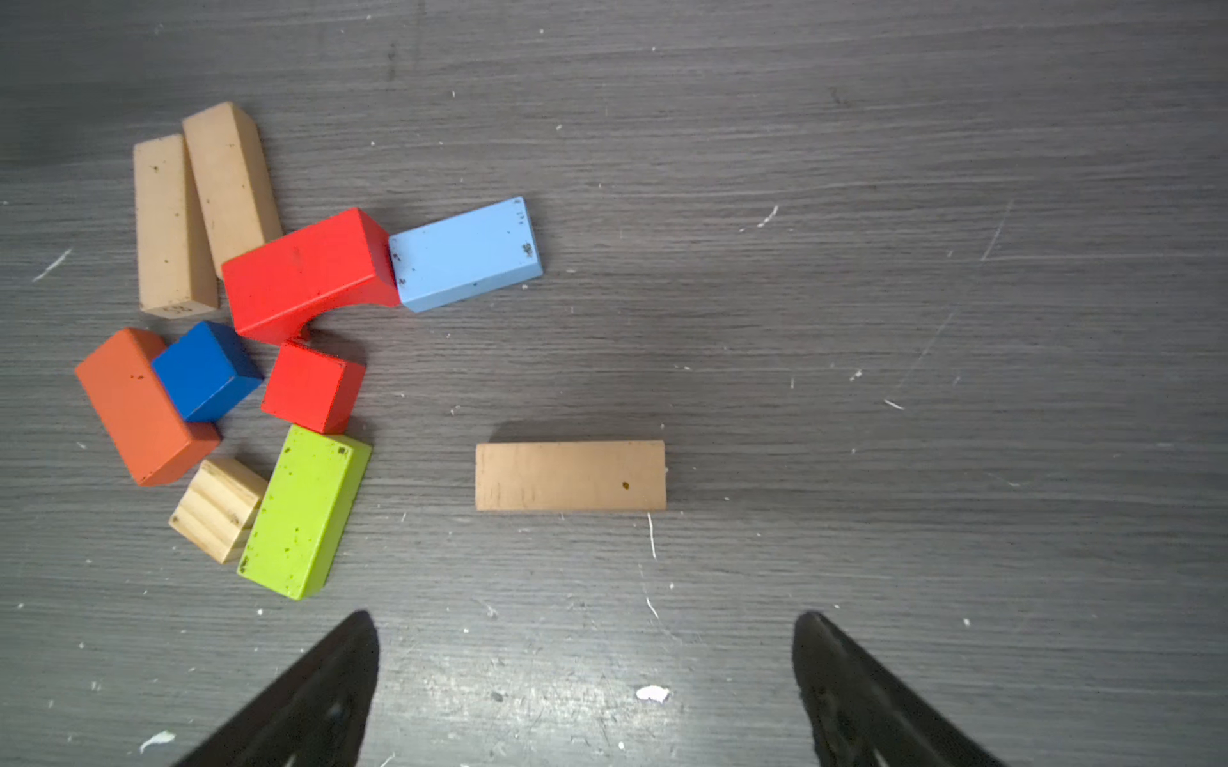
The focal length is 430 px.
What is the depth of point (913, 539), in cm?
16.4
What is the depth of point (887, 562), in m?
0.164
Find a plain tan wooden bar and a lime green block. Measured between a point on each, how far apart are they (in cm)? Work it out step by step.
Plain tan wooden bar: pixel (531, 475), depth ≈ 16.8 cm
Lime green block: pixel (322, 464), depth ≈ 17.9 cm
Gap in the image plane ≈ 8.8 cm
Depth gap = 17.9 - 16.8 = 1.1 cm
Straight-line distance = √(gap in the image plane² + depth gap²) = √(8.8² + 1.1²) = 8.9 cm
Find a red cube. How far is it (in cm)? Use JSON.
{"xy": [313, 381], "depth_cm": 18.3}
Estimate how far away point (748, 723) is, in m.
0.164
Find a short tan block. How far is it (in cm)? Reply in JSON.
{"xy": [215, 515], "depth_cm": 18.3}
